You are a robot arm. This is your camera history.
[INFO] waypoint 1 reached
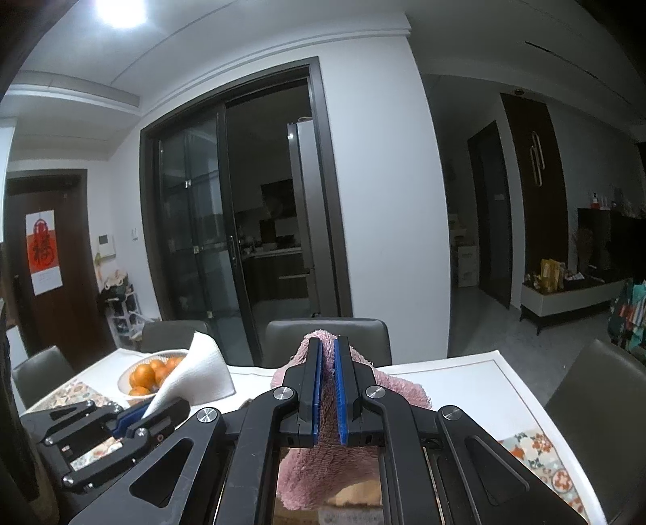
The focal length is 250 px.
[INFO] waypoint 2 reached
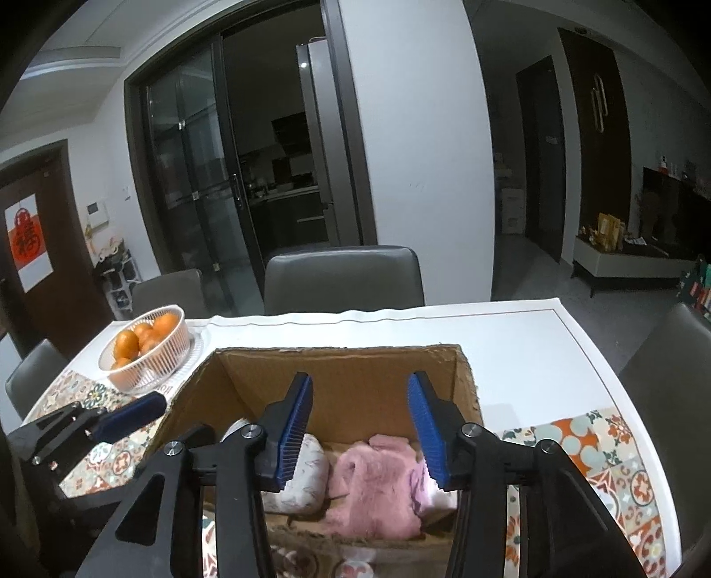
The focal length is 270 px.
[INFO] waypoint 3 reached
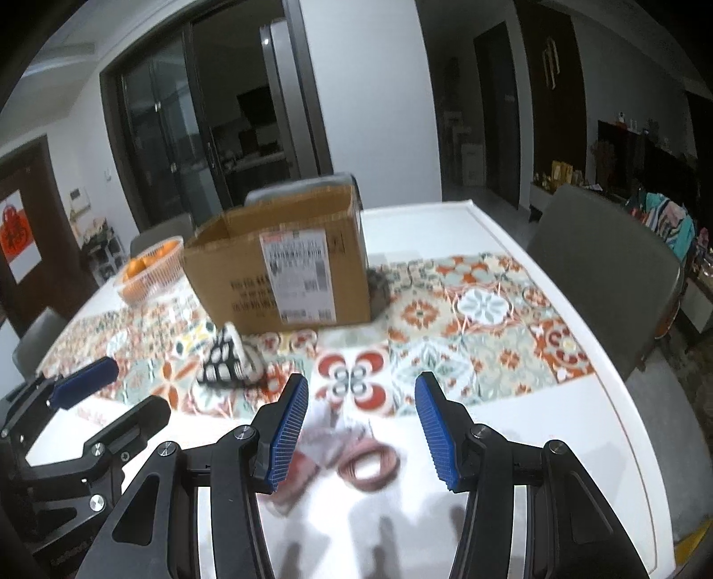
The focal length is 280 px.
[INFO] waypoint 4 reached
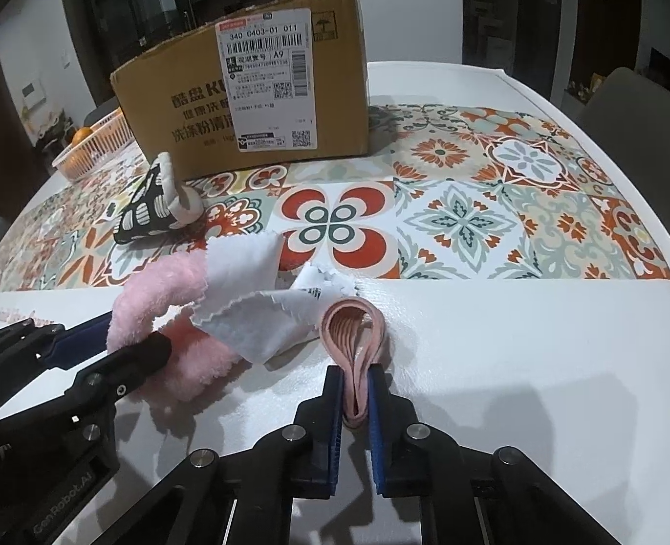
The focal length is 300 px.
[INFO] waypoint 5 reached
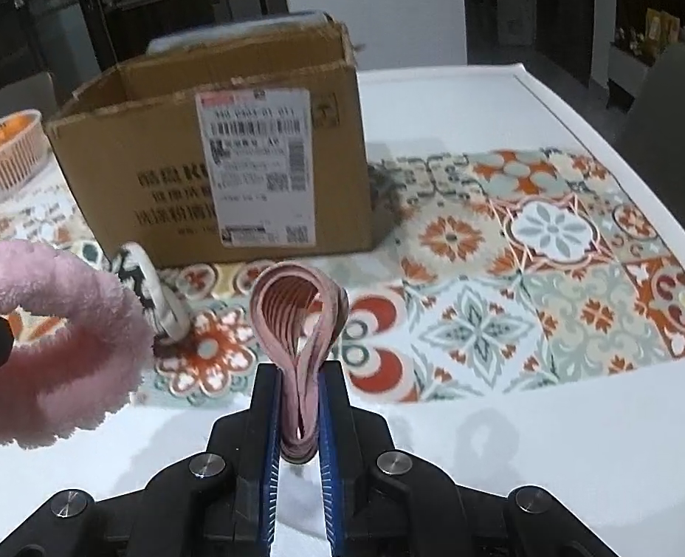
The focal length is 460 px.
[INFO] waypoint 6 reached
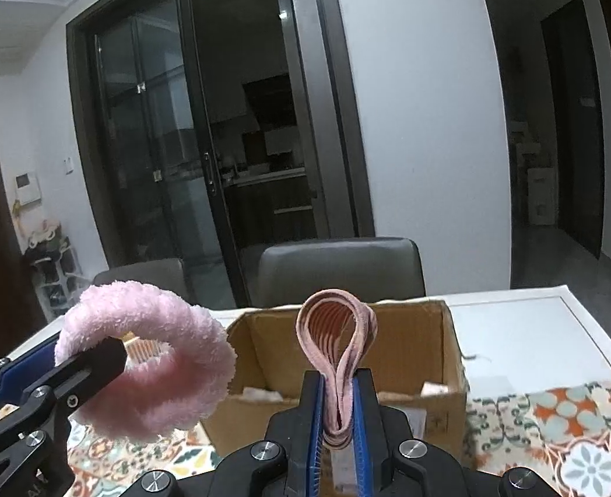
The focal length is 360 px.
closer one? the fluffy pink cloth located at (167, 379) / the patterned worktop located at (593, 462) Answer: fluffy pink cloth
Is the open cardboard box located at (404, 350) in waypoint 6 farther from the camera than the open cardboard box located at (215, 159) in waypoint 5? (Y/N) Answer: Y
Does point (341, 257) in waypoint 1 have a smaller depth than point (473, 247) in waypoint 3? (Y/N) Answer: N
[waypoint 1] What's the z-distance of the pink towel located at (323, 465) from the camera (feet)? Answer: 0.4
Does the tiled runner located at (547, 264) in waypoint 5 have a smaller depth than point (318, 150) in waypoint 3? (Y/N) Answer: Y
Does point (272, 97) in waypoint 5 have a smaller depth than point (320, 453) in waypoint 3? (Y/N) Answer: N
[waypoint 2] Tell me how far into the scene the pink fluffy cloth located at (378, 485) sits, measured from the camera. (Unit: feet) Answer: 0.7
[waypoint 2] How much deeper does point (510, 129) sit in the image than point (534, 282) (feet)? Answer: 1.5
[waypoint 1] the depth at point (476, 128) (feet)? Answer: 7.4
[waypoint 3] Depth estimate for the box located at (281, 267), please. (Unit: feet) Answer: 1.0
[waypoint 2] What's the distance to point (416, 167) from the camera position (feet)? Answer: 3.6
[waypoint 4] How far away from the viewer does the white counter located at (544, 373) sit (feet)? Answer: 0.4
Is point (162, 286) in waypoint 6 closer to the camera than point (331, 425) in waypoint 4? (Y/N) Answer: N
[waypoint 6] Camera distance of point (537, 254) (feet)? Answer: 8.0
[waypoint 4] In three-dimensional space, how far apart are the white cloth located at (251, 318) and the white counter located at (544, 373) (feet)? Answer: 0.5
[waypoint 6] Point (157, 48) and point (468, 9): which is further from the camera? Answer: point (157, 48)
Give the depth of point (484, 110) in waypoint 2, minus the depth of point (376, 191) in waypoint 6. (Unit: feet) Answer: -1.8
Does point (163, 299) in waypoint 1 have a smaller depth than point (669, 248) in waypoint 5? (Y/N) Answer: N
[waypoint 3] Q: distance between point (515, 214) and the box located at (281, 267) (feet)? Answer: 9.1
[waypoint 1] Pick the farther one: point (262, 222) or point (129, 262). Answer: point (262, 222)
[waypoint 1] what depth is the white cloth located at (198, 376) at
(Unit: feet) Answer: 0.5
